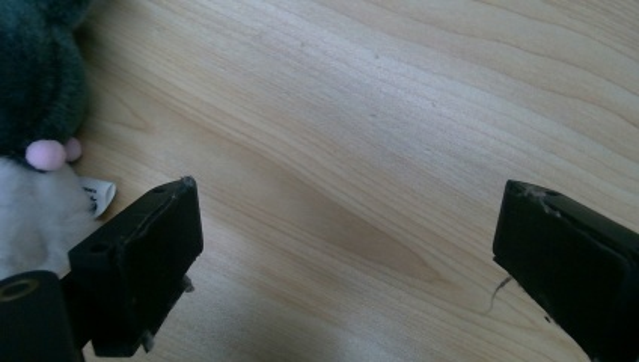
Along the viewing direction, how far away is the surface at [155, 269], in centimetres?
Approximately 7.1 centimetres.

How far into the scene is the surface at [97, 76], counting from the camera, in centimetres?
Roughly 13.5 centimetres.

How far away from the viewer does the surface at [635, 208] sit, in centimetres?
15.5 centimetres.

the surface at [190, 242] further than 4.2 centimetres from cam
yes

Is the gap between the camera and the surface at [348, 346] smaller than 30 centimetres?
yes

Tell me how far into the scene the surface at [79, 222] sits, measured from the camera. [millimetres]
Somewhere near 113 millimetres.

